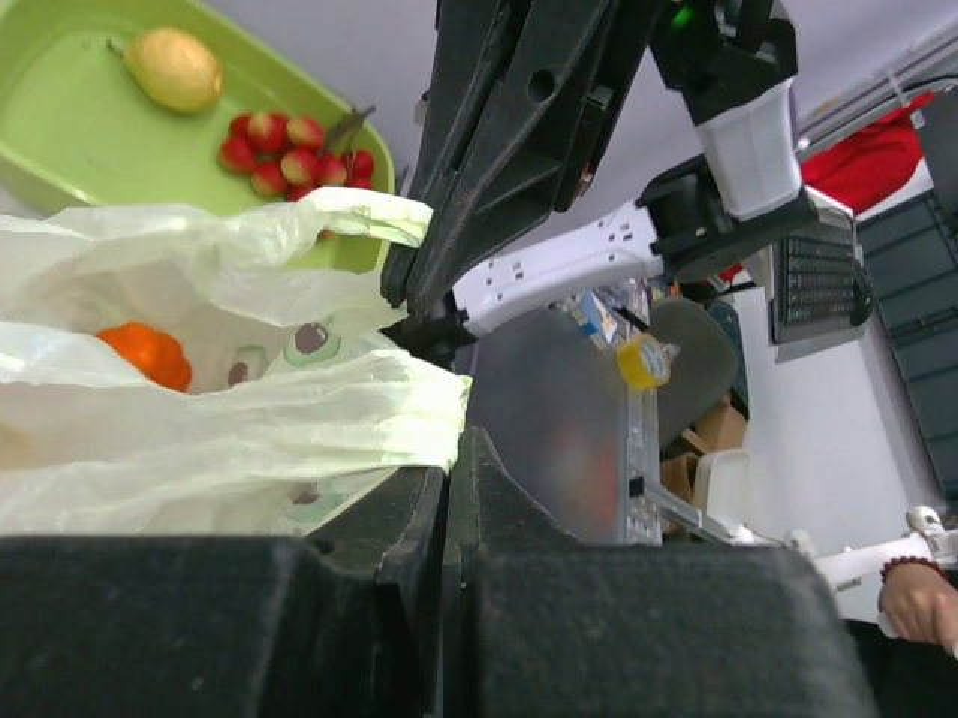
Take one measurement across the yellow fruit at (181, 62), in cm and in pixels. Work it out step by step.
Physical size ≈ 7.3 cm
Edges: (148, 96), (201, 43)
Size in the image = sqrt((201 - 148)^2 + (96 - 43)^2) = 75 px
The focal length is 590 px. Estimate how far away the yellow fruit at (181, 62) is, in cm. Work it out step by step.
Distance = focal length * physical size / size in the image = 590 * 7.3 / 75 = 57.4 cm
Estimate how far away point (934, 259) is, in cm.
216.8
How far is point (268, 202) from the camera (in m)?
0.65
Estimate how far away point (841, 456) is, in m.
2.21
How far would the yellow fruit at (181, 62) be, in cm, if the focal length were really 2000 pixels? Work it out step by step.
Distance = focal length * physical size / size in the image = 2000 * 7.3 / 75 = 194.7 cm
